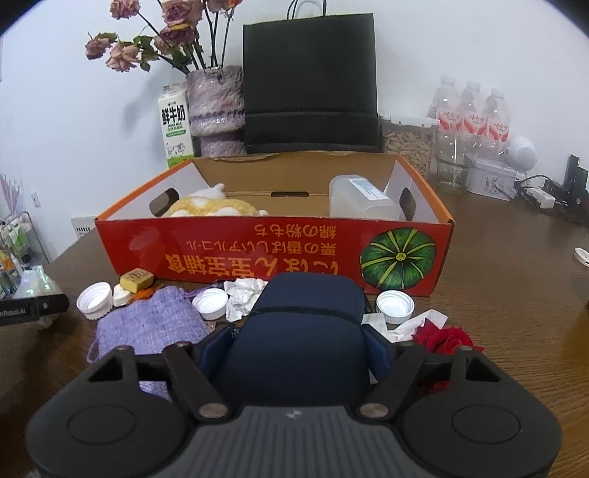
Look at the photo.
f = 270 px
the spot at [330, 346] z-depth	11cm.
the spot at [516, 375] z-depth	14cm.
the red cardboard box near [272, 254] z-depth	21cm.
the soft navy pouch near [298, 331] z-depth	11cm.
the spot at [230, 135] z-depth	53cm.
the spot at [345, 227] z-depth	19cm.
